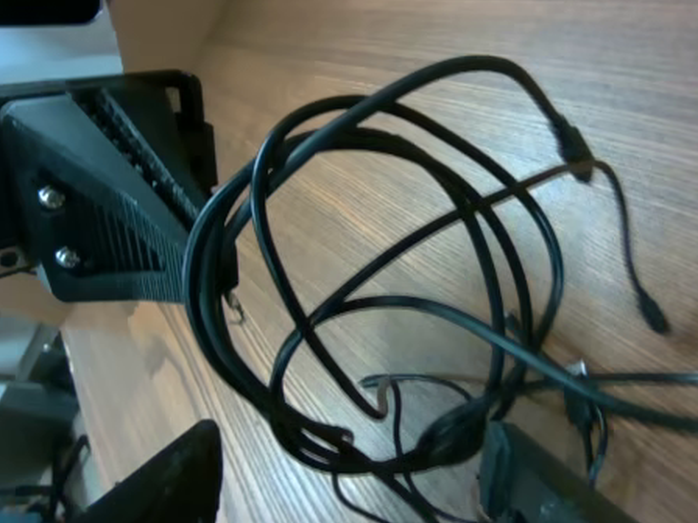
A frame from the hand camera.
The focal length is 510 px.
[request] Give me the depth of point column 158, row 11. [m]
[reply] roughly 0.694 m
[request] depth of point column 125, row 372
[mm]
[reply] roughly 620 mm
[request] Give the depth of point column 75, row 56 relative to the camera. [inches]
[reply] roughly 6.7 in
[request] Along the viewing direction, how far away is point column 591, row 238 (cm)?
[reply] roughly 27.3 cm
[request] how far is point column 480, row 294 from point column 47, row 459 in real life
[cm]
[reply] roughly 267.8 cm
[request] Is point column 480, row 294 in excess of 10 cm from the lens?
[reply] yep
